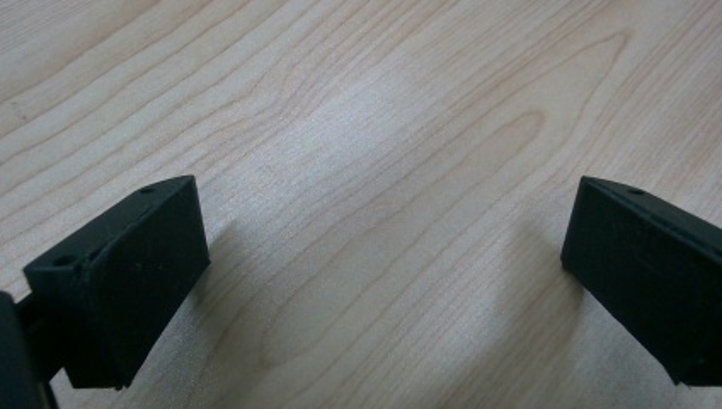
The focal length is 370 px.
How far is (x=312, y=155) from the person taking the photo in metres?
0.11

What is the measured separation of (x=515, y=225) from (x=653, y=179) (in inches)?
1.74

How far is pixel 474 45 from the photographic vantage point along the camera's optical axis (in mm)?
122

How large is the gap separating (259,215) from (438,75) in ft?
0.23

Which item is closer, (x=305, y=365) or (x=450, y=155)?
(x=305, y=365)

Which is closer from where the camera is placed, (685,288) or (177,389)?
(685,288)

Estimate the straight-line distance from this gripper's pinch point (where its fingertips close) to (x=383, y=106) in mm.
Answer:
26

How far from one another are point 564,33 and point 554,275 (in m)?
0.09

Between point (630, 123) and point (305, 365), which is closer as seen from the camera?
point (305, 365)

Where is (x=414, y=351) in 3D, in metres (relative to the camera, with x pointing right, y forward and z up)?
(0.013, 0.087, -0.035)

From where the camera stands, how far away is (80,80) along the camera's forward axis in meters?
0.12

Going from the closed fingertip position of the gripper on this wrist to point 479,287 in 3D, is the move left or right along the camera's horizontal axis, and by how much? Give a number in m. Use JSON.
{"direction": "right", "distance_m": 0.025}

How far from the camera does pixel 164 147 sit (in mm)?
107

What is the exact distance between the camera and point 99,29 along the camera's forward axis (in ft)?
0.40

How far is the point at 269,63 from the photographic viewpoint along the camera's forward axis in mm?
118

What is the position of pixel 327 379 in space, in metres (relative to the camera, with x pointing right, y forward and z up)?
(-0.008, 0.085, -0.040)

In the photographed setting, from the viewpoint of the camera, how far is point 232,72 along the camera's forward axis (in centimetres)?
11.7

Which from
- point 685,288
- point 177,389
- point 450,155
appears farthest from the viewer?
point 450,155

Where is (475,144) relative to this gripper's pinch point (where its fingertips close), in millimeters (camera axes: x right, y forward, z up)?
(29, 1, 13)

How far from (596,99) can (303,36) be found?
96 millimetres

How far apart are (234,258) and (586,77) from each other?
0.396ft

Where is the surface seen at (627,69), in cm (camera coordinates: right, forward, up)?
(8.7, 11.9, 4.4)

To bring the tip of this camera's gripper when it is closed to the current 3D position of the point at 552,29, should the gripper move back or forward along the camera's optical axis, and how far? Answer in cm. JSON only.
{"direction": "forward", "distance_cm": 1.8}

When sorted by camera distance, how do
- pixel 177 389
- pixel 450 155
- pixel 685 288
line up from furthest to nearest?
pixel 450 155 > pixel 177 389 > pixel 685 288

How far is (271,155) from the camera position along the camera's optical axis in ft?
0.35

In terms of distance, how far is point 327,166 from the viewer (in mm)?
105

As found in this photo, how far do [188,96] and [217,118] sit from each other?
13mm
